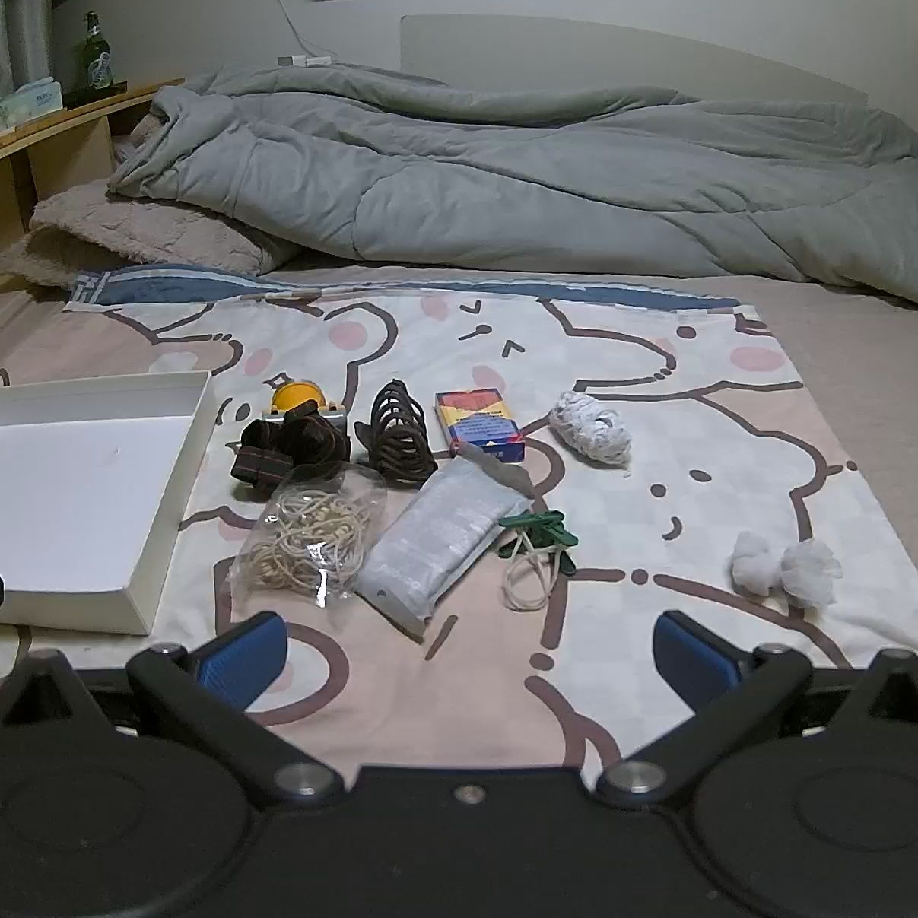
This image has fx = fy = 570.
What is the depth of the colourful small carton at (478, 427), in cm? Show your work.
Real span ≈ 6.1 cm
Endpoints: (445, 431), (514, 423)
Apparent span = sqrt((514 - 445)^2 + (431 - 423)^2) = 69 px
Depth = focal length * real span / apparent span = 570 * 6.1 / 69 = 50.4 cm
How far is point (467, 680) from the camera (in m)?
0.320
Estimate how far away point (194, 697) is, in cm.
7.0
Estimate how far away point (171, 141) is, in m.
0.632
